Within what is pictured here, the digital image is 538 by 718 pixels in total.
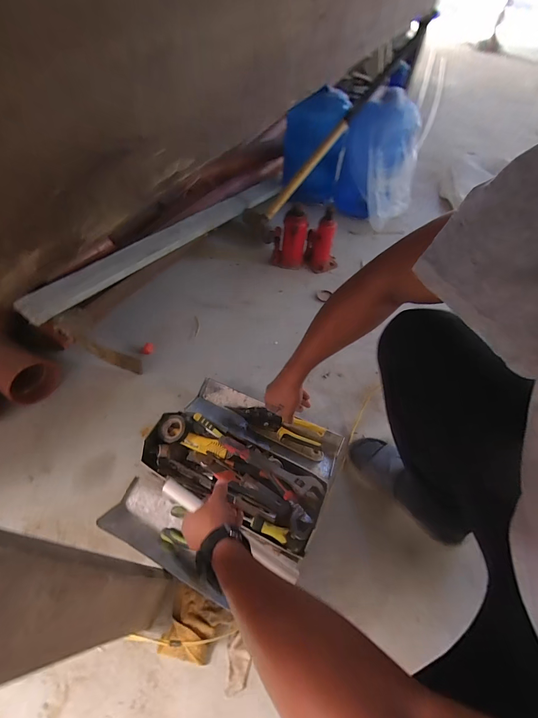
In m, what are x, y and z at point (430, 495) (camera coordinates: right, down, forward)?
(0.297, 0.250, 0.555)

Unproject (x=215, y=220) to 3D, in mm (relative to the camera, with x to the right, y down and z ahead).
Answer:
(-211, -541, 1183)

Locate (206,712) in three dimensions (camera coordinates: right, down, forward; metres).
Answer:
(-0.097, 0.549, 0.470)

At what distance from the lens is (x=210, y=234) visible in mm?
1119

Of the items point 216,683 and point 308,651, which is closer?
point 308,651

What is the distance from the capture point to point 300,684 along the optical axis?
219 mm

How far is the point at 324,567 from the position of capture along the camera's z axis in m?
0.581

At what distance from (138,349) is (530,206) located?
0.860 metres

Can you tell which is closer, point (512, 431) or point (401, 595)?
point (512, 431)

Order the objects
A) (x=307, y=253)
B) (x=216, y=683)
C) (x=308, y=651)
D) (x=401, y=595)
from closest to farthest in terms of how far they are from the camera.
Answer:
(x=308, y=651) → (x=216, y=683) → (x=401, y=595) → (x=307, y=253)

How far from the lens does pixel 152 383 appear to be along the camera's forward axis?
2.612 ft

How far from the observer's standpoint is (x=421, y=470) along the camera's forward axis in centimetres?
55.5

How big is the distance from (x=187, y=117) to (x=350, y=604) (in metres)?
0.730

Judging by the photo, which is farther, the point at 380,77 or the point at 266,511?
the point at 380,77

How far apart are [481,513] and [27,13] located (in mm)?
761

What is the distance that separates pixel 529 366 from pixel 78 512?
77.9 cm

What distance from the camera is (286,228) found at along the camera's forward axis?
103.3cm

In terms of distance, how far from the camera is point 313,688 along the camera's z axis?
21.3cm

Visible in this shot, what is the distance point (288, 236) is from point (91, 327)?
689mm

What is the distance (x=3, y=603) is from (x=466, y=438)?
611mm

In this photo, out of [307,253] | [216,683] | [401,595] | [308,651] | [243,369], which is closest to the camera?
[308,651]

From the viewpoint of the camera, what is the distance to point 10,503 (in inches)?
24.53

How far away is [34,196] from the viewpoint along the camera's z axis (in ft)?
0.446
